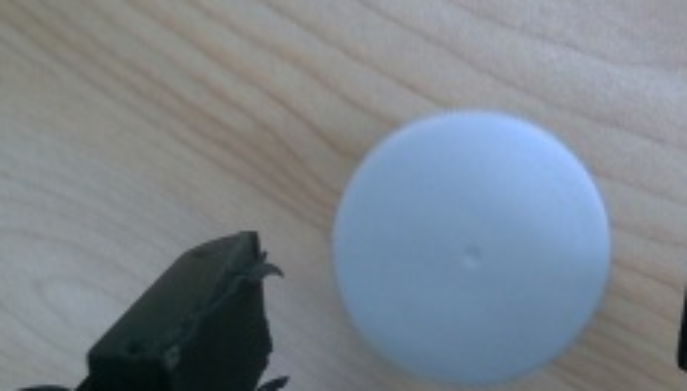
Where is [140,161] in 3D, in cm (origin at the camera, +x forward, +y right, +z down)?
(14.8, -4.4, -0.7)

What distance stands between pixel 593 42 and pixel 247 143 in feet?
0.254

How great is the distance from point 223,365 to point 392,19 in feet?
0.277

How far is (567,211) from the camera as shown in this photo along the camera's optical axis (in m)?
0.087

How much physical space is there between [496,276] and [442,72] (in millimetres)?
62

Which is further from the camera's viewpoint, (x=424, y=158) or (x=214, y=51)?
(x=214, y=51)

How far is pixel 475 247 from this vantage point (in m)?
0.089

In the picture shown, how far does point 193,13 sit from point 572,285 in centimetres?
9.7

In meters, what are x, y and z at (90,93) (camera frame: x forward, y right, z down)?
(0.147, -0.053, -0.022)

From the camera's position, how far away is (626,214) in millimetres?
138

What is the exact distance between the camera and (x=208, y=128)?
0.145m

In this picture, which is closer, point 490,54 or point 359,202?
point 359,202

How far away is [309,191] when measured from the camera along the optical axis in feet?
0.474

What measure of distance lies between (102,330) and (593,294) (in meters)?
0.114

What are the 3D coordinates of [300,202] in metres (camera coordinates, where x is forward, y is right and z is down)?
(0.145, -0.009, 0.002)

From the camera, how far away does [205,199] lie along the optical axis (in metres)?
0.147

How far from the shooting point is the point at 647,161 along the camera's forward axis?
13.6 cm

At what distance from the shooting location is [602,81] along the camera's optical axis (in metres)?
0.134

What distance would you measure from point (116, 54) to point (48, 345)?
6.8cm

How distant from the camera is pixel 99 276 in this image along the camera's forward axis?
0.500ft

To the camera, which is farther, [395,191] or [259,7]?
[259,7]
